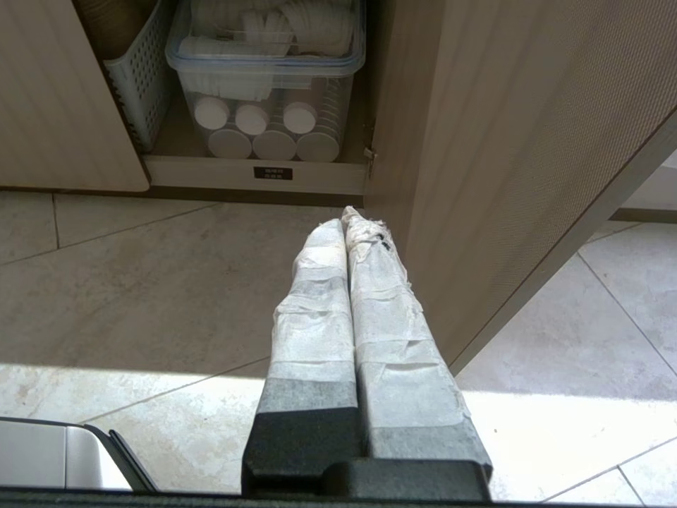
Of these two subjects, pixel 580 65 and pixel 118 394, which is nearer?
pixel 580 65

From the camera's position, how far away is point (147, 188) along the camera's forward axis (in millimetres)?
827

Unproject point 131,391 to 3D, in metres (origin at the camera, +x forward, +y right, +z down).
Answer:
(0.689, -0.324, 0.215)

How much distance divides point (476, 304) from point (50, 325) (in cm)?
70.7

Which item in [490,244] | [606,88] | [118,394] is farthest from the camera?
[118,394]

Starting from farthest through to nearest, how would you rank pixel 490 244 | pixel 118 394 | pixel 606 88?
1. pixel 118 394
2. pixel 490 244
3. pixel 606 88

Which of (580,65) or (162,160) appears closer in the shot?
(580,65)

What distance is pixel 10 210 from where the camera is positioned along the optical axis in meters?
0.85

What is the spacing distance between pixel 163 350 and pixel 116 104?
15.52 inches

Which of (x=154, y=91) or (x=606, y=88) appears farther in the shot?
(x=154, y=91)

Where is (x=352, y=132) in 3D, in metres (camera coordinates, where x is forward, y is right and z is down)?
(0.857, 0.026, -0.228)

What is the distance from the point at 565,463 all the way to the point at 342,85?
665mm

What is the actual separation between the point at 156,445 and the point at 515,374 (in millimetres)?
579

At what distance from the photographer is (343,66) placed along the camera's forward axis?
2.178 ft

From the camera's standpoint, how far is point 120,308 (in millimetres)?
762

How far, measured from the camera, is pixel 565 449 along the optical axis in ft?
2.33

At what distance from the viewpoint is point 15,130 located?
2.308ft

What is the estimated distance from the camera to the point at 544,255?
261 mm

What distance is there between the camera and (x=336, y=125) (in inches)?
30.63

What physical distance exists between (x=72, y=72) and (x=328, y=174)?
43.1 cm

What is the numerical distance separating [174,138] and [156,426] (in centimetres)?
51.7

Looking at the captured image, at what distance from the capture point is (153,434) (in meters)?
0.66

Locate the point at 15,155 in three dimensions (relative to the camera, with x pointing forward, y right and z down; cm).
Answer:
(75.2, -56.4, -17.2)
